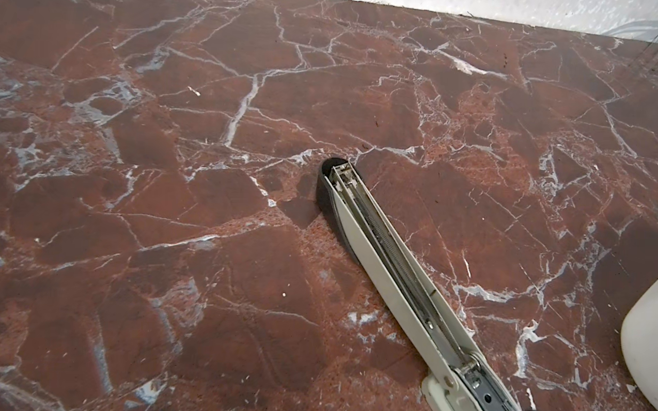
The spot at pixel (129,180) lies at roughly 22.6 cm from the camera.
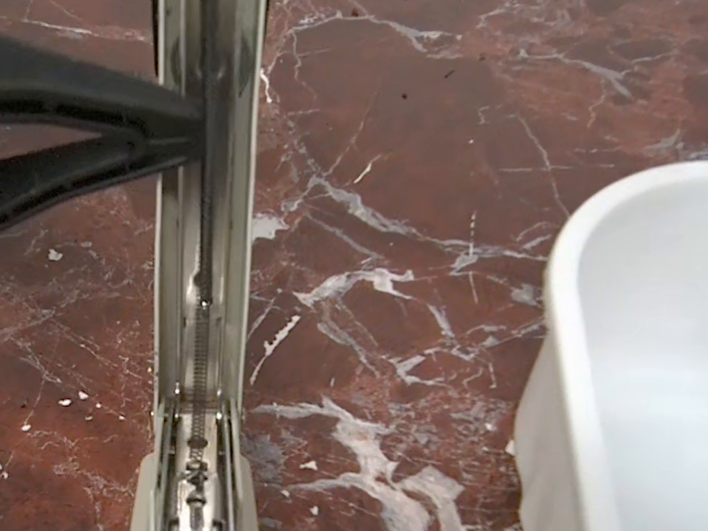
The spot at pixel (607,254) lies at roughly 19.2 cm from the camera.
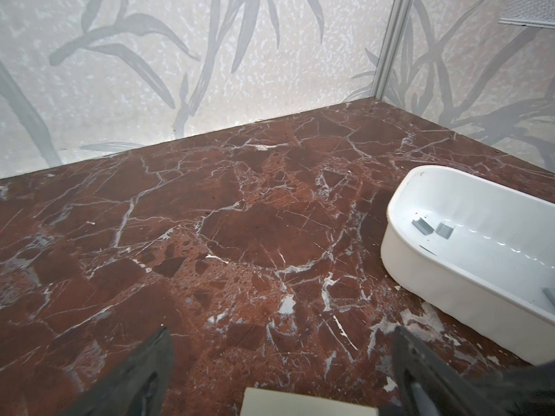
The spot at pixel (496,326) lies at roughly 18.8 cm from the camera.
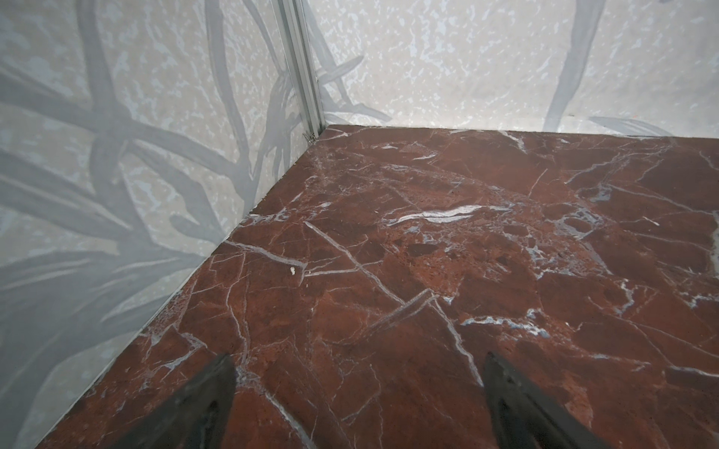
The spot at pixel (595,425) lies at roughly 13.6 cm from the camera.
